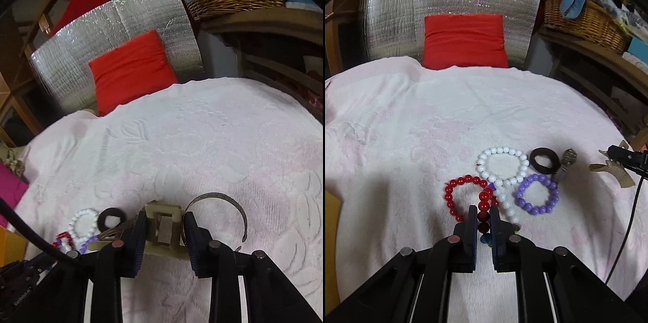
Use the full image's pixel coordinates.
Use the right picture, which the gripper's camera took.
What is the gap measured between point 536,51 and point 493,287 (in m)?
1.154

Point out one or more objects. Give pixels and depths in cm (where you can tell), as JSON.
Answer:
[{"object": "pale pink towel", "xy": [456, 119], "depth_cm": 25.0}, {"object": "black ring-shaped hair tie", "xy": [543, 161]}, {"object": "metal watch band", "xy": [568, 160]}, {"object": "red cushion", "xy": [465, 41], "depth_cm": 53.4}, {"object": "white bead bracelet", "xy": [502, 164]}, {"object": "red bead bracelet", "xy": [456, 191]}]

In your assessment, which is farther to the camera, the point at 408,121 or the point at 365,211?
the point at 408,121

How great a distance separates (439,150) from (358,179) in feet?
0.427

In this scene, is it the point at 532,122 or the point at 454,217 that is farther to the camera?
the point at 532,122

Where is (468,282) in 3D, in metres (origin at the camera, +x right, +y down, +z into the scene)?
(-0.016, 0.114, 0.111)

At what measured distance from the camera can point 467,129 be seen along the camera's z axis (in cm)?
23.4

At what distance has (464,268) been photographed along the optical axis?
60 millimetres

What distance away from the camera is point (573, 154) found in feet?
0.740

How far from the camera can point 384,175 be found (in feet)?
0.560

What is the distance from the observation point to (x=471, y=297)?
0.101m

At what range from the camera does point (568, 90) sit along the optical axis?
0.498 metres

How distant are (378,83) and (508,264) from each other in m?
0.502

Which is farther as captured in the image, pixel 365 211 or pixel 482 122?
pixel 482 122

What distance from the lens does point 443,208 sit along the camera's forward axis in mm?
155

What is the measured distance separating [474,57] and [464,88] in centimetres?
35.4

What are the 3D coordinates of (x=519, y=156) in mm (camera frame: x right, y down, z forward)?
(46, -7, 212)

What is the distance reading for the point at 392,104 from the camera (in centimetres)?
28.3
